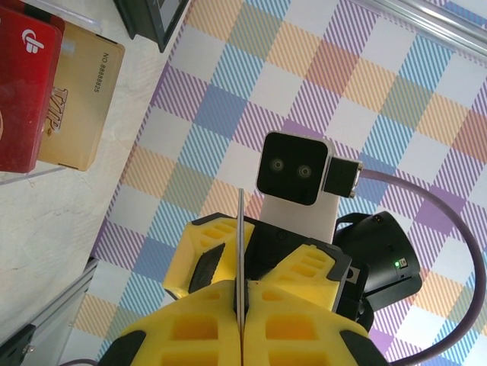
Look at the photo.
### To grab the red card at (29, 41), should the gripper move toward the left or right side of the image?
left

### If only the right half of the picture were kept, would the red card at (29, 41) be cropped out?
yes

